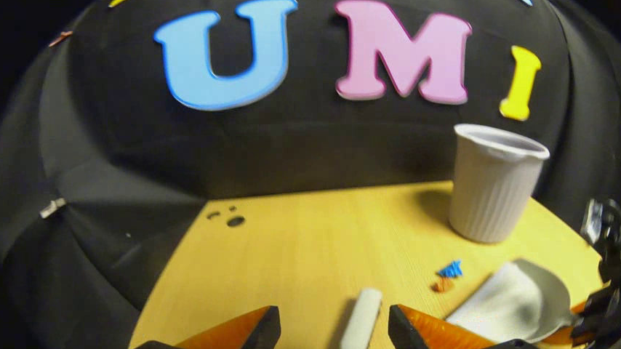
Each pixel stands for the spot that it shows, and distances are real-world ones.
Find the distance between the spot at (x=297, y=163) and the spot at (x=329, y=261).
Answer:
28 cm
what's the gap in depth from the spot at (x=350, y=83) to the spot at (x=277, y=164)
Answer:
10 cm
Find the distance between the spot at (x=489, y=223) and the camera.
Answer:
37 cm
How much distance lies between the spot at (x=395, y=51) and the spot at (x=489, y=223), point to point?
Answer:
46 cm
I'd like to know which is nearer the camera: the spot at (x=370, y=117) or the spot at (x=329, y=261).
Answer:
the spot at (x=329, y=261)
